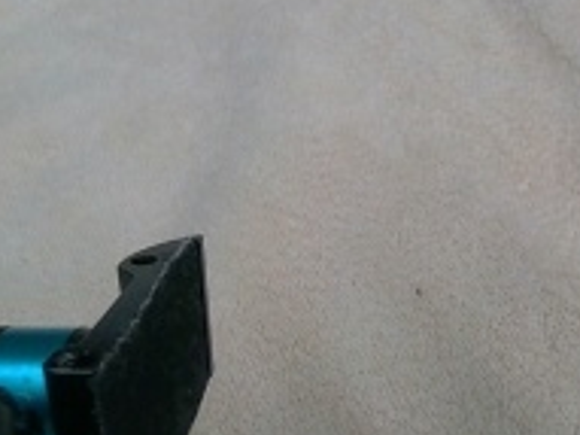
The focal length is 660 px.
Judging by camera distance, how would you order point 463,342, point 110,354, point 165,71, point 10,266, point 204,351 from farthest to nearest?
point 165,71, point 10,266, point 463,342, point 204,351, point 110,354

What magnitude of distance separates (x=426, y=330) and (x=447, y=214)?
0.111 ft

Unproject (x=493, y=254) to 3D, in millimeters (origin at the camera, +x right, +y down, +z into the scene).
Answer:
(50, 9, 159)

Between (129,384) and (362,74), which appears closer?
(129,384)

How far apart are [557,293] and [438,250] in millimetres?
30

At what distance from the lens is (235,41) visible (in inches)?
8.47

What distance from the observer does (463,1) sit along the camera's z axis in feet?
0.71

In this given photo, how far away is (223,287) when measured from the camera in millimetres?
161

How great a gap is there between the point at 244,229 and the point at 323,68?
0.206 ft

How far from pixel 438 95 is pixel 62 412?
15.2 centimetres

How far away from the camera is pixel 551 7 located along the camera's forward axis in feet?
0.69

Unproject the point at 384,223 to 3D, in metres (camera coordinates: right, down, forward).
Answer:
(0.024, 0.002, 0.168)

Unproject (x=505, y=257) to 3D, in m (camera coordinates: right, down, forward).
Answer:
(0.053, 0.010, 0.158)

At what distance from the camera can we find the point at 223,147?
0.617 ft

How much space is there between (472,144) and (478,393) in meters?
0.07

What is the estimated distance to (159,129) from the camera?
196mm

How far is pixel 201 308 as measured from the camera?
0.361 ft

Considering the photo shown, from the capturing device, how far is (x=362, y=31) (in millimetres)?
213

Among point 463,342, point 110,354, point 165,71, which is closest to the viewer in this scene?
point 110,354

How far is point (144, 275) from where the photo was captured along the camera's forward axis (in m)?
0.09

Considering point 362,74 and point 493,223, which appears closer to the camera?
point 493,223

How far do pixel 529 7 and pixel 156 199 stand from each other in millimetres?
134

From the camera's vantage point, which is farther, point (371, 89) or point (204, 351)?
point (371, 89)
